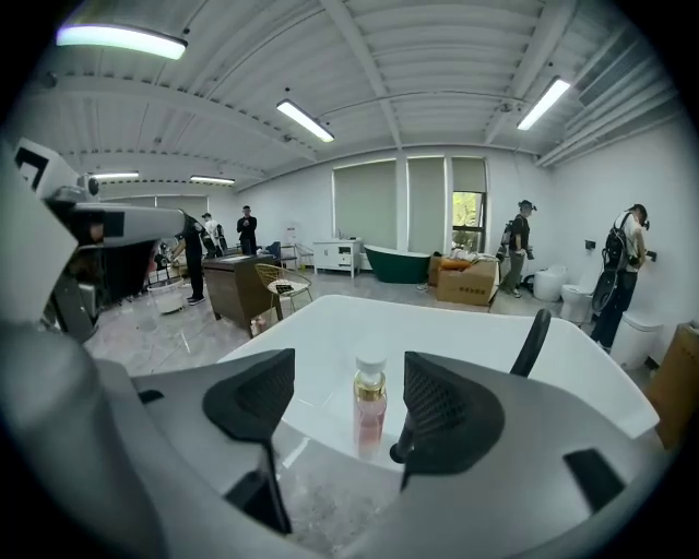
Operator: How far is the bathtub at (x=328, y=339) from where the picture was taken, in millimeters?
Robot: Looks like 779 millimeters.
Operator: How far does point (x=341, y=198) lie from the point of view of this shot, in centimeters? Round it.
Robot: Maybe 363 centimeters.
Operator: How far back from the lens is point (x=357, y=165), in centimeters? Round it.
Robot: The depth is 326 centimeters.
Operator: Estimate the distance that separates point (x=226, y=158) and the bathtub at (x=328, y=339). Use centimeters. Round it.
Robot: ~450 centimeters
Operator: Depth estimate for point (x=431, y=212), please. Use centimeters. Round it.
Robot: That's 294 centimeters.
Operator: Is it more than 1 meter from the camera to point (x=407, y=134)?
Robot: Yes.
